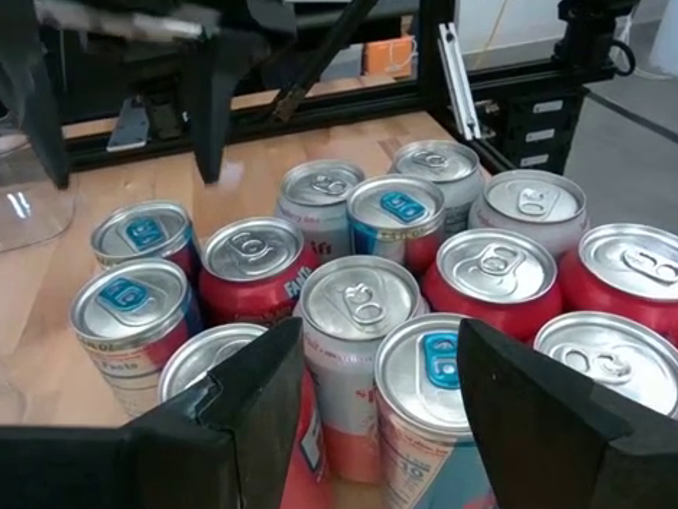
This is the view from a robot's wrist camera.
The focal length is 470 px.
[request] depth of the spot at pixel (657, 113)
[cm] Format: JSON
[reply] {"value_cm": 256.9}
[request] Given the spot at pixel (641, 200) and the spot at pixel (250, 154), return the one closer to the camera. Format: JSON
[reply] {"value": "spot at pixel (250, 154)"}
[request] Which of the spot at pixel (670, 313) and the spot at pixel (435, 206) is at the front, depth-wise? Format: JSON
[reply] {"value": "spot at pixel (670, 313)"}
